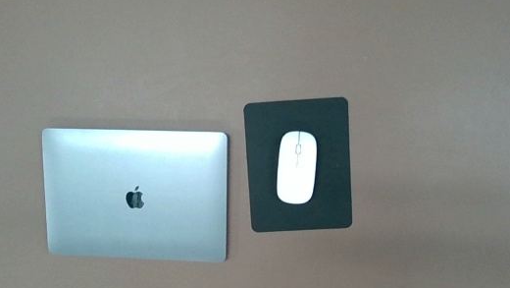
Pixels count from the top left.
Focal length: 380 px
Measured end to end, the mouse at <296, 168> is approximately 115 mm.
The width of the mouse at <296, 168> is 61 mm.
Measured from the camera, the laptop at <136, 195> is 621 mm away.
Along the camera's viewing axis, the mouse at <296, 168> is 593 mm out.
